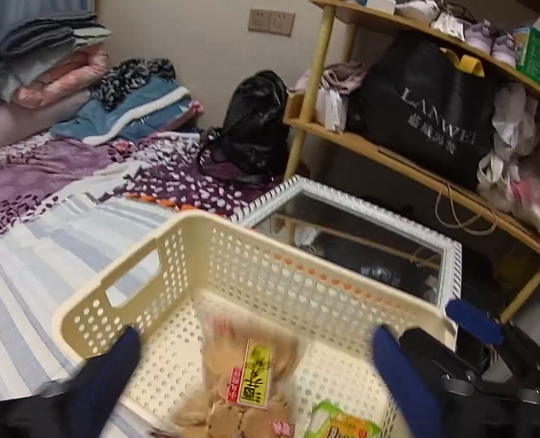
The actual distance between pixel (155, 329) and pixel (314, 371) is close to 17.5 cm.
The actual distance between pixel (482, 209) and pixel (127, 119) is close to 113.5 cm.
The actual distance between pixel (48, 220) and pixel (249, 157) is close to 56.0 cm.
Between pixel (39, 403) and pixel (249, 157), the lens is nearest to pixel (39, 403).
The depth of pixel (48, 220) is 52.6 cm.
